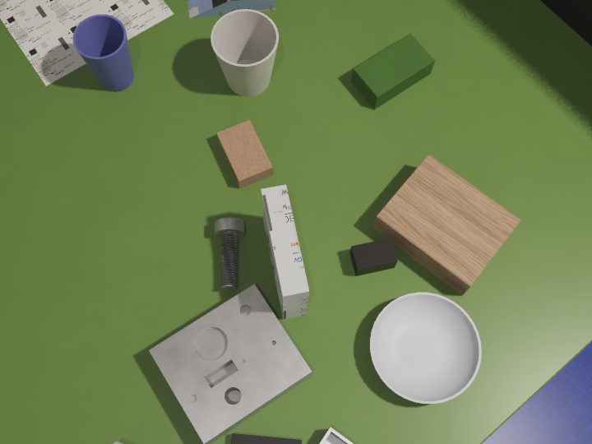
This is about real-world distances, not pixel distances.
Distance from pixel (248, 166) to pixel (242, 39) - 18.3 centimetres
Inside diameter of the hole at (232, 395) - 1.9 centimetres
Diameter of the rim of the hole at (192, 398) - 0.9 centimetres
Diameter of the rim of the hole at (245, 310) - 1.3 centimetres
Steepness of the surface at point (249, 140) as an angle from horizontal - 0°
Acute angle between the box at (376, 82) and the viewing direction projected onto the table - 53°
